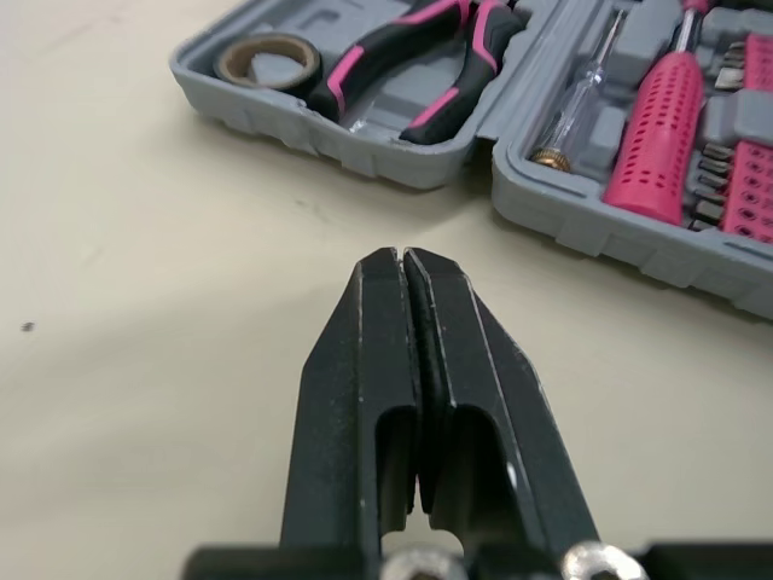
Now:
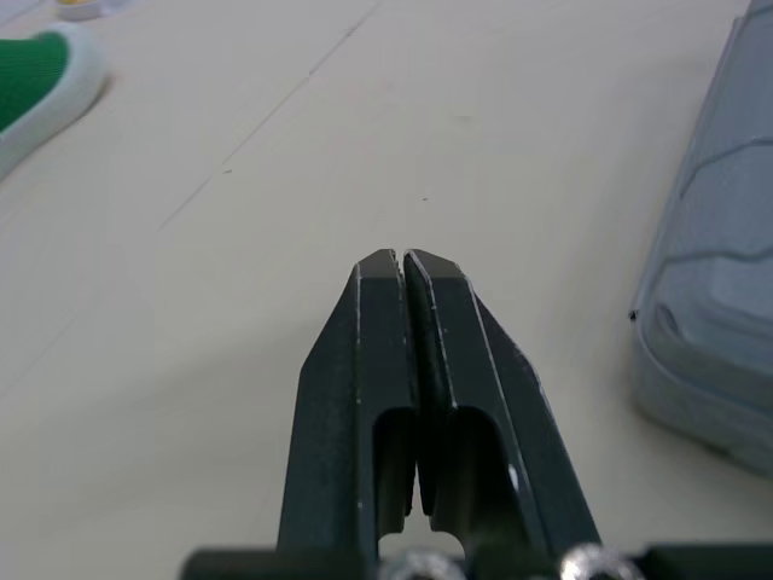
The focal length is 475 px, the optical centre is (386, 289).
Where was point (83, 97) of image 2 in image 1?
out of view
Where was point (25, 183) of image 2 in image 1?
out of view
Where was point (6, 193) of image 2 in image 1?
out of view
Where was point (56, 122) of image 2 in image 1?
out of view
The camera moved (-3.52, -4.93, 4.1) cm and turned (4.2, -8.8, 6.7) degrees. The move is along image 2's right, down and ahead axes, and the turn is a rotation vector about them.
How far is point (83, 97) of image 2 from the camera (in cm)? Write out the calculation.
Match in image 1: out of view, so can't triangulate
Depth by eye ≈ 31.1 cm
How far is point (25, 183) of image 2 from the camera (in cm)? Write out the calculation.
Match in image 1: out of view, so can't triangulate
Depth by eye ≈ 29.8 cm
